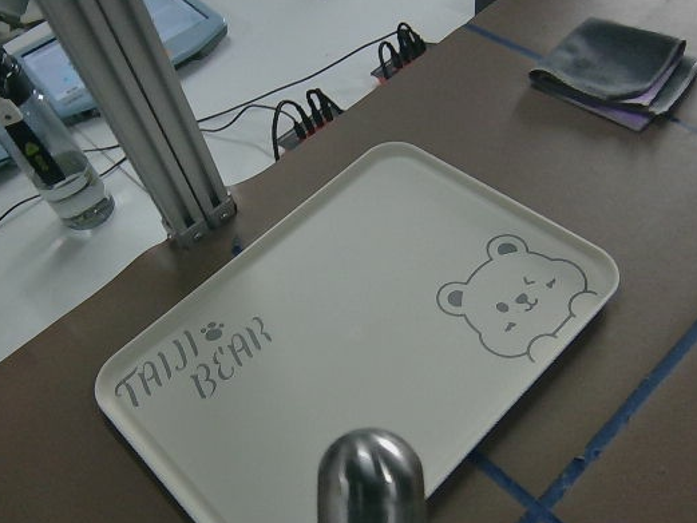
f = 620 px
**So which is further, the surface at (696,480) or the surface at (157,0)?**
the surface at (157,0)

**how far is the surface at (685,96) from the surface at (157,0) in real life**
79.7 centimeters

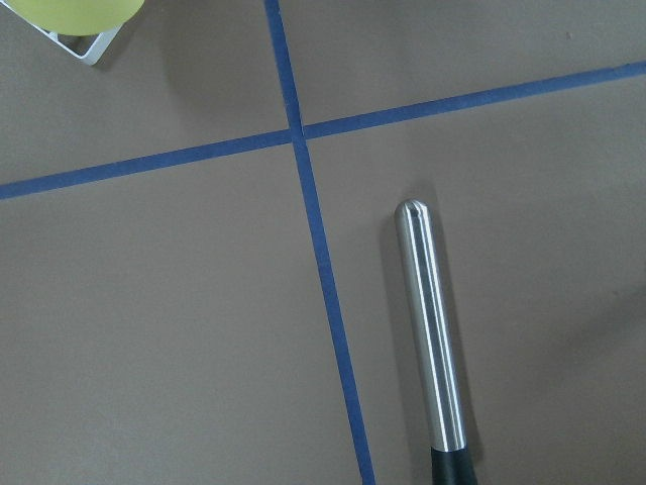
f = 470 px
**how far is the surface at (402,153) from the surface at (354,309) in real life**
11.7 centimeters

